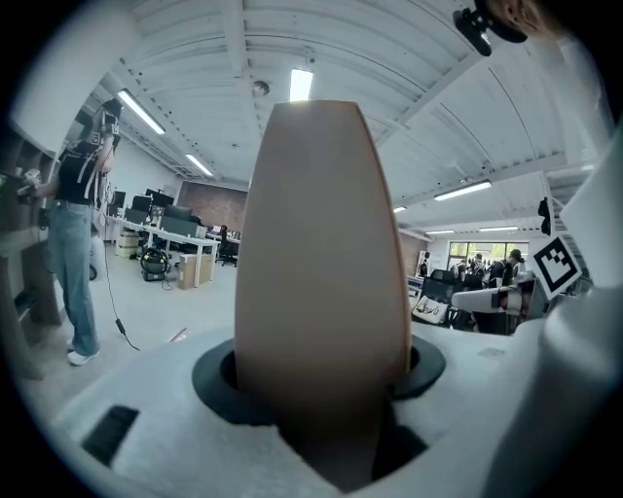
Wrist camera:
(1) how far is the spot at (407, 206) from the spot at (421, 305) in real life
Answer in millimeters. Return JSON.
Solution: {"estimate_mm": 3125}
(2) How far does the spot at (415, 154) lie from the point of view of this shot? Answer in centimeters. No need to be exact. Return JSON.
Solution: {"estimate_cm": 191}
